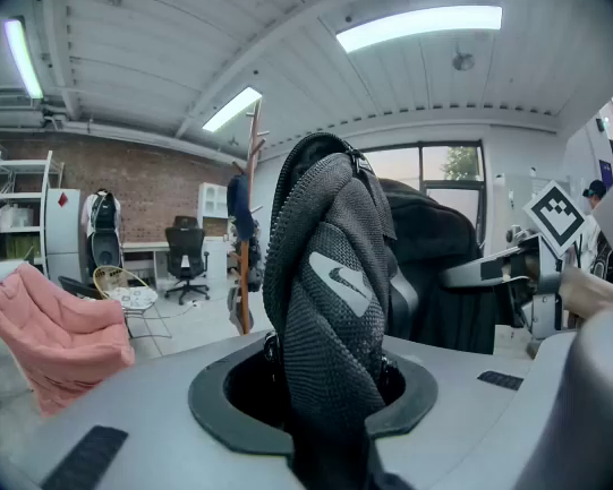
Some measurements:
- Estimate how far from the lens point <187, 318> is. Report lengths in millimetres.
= 1632
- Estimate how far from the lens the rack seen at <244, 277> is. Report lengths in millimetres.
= 748
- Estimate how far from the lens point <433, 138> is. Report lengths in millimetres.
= 1844
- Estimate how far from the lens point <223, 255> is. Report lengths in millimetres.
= 3048
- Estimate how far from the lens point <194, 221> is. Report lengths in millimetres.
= 2011
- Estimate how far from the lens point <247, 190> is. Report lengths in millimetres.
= 654
